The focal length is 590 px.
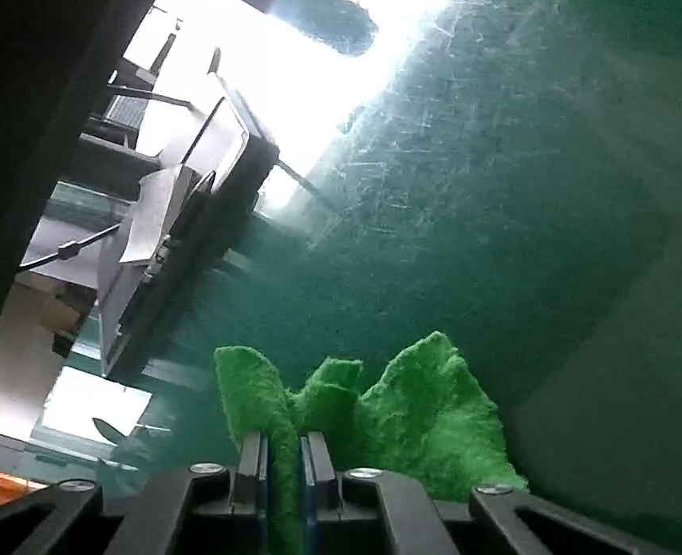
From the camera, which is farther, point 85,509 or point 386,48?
point 386,48

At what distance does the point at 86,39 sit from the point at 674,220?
334 mm

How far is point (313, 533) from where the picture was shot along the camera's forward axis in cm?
9.3

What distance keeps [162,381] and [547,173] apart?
10.72 inches

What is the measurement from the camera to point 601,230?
0.504 feet

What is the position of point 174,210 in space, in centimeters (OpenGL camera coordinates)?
(-11.8, 4.8, -41.0)

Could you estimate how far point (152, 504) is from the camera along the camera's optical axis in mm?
79

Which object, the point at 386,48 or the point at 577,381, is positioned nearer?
the point at 577,381

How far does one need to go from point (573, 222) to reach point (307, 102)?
21.0cm

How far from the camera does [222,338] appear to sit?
0.31m

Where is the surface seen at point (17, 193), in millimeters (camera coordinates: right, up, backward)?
(-222, 61, -365)

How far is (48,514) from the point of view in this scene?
72 mm

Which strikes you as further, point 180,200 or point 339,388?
point 180,200

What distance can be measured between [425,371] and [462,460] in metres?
0.02

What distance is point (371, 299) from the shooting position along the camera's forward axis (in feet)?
0.73

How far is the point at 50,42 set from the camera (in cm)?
31.5

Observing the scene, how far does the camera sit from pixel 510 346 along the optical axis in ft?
0.54
